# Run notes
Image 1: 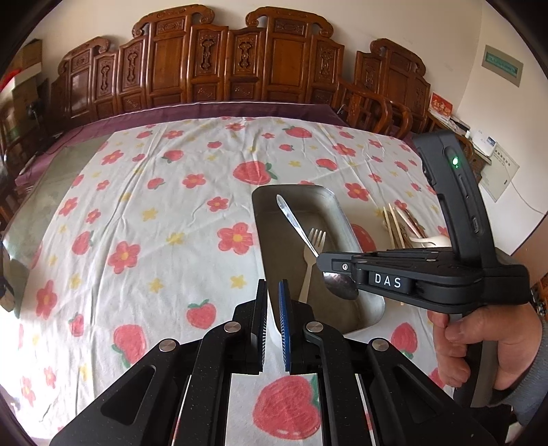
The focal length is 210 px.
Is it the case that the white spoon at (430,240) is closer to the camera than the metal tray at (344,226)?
No
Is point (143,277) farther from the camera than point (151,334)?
Yes
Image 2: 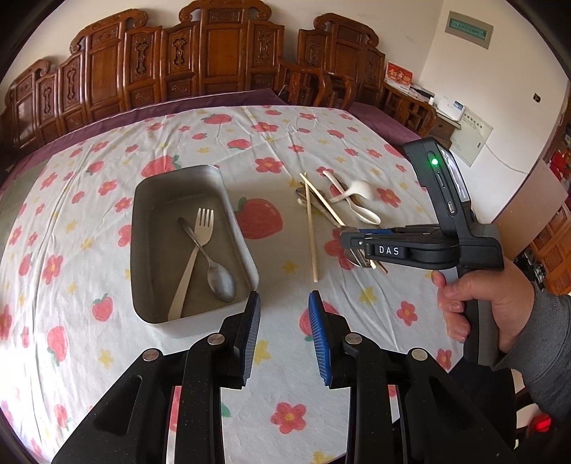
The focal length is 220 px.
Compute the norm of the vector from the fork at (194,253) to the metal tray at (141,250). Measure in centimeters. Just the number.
6.7
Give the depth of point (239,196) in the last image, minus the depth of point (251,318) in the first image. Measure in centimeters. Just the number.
23.7
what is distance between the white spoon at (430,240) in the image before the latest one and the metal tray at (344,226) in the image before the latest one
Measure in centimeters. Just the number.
21.5
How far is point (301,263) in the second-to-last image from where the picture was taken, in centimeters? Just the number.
27.7
